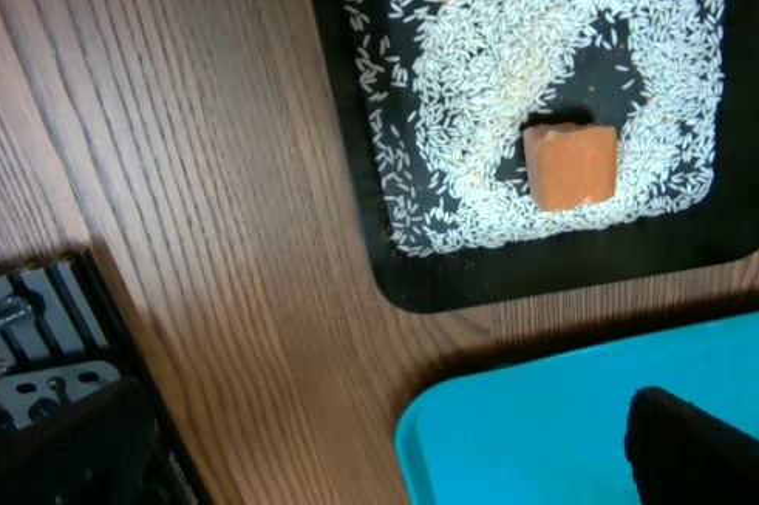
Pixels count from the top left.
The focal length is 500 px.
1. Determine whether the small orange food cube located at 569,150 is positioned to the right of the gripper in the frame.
yes
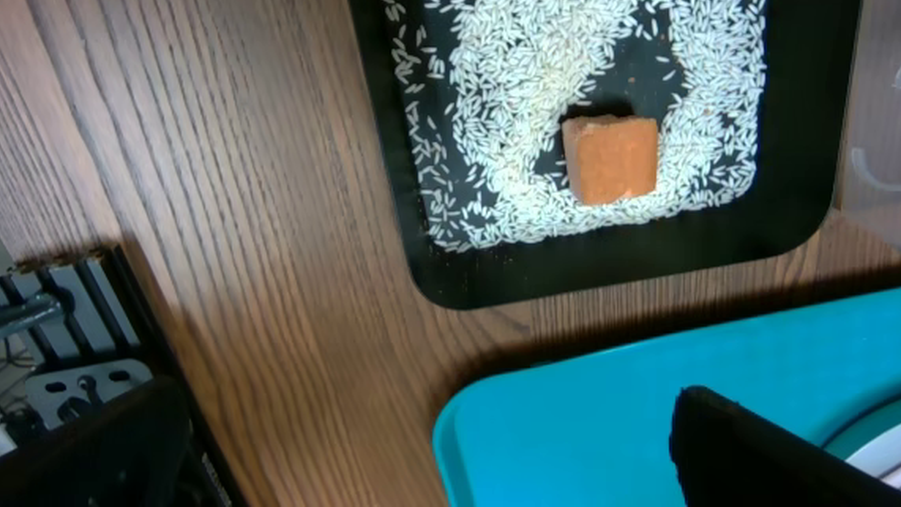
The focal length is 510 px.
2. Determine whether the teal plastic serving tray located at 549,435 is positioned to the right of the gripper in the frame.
yes
